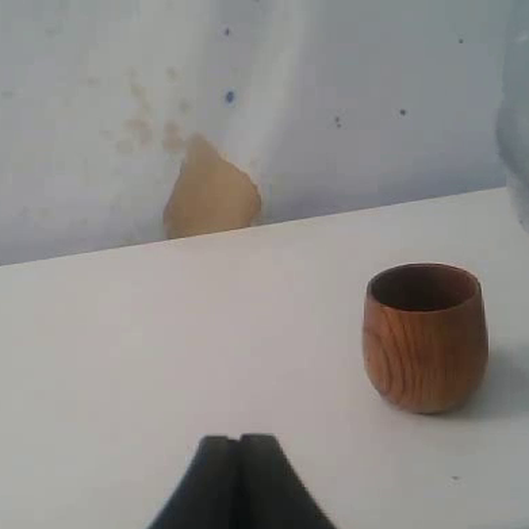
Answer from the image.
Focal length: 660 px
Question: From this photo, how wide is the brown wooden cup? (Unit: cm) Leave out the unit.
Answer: 7.1

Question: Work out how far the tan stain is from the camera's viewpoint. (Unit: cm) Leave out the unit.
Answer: 74.7

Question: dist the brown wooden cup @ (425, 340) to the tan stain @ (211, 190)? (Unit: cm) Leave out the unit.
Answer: 41.7

